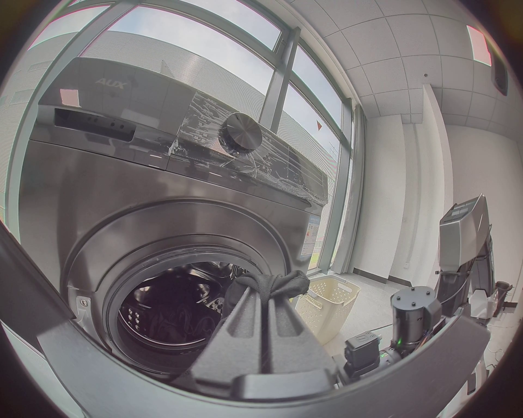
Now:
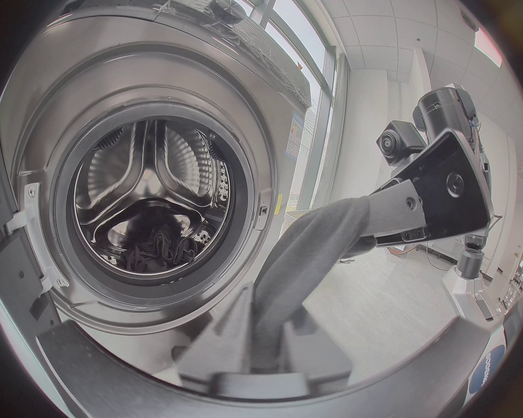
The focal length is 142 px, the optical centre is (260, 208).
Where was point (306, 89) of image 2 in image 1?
[324, 187]
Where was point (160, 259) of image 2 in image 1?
[181, 330]
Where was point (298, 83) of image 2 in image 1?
[315, 185]
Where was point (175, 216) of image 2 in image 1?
[196, 284]
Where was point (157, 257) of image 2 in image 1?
[178, 327]
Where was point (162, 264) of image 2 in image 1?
[182, 335]
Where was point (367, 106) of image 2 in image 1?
[386, 155]
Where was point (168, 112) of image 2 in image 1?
[195, 260]
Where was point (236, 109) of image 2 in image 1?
[253, 238]
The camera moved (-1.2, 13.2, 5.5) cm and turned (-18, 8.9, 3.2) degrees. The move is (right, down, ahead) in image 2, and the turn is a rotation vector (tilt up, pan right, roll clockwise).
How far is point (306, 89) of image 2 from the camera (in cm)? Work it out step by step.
In image 1: (324, 187)
Lens distortion: too large to triangulate
Depth by eye ~ 29.1 cm
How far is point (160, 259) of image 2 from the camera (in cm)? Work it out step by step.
In image 1: (181, 330)
Lens distortion: too large to triangulate
Depth by eye ~ 28.6 cm
